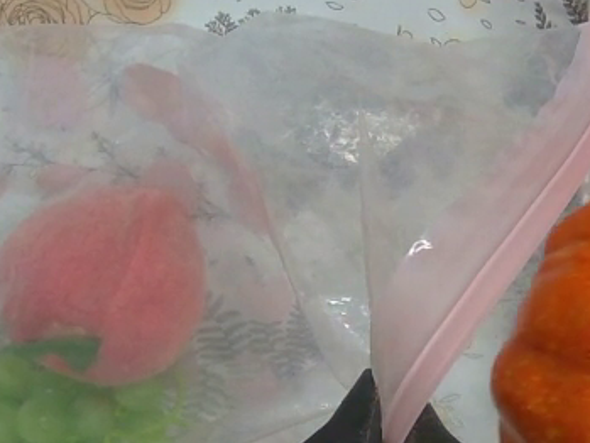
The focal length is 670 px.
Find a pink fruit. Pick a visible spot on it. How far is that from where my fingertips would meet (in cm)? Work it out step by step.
Where the fingertips would meet: pixel (389, 387), depth ≈ 14.9 cm
Pink fruit: pixel (107, 262), depth ≈ 28.0 cm
Forward = object depth - fingertip depth = 28.0 - 14.9 = 13.1 cm
Right of the fingertips ≈ -12.1 cm
Down from the fingertips ≈ -3.7 cm
Distance = √(forward² + right² + down²) = √(13.1² + (-12.1)² + (-3.7)²) = 18.2 cm
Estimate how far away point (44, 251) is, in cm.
27.6
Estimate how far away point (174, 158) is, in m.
0.286
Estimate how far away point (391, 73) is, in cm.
30.6
